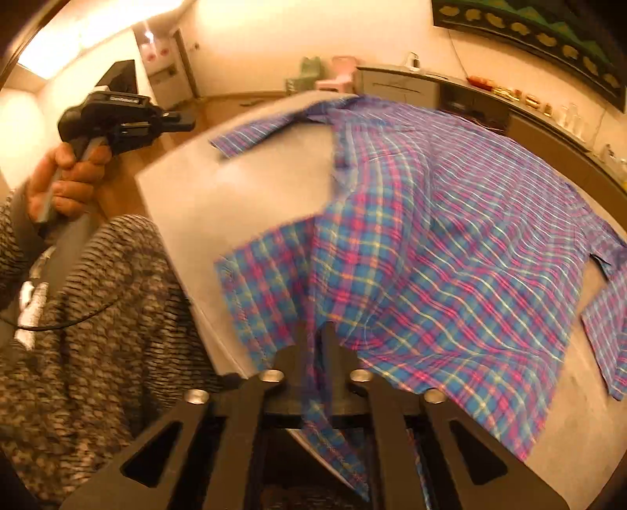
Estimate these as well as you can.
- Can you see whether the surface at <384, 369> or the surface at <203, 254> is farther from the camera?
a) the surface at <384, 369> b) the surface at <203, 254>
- b)
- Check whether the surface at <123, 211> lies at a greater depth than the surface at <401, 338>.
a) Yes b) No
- a)
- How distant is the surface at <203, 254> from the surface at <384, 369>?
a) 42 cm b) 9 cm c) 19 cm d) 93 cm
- c)
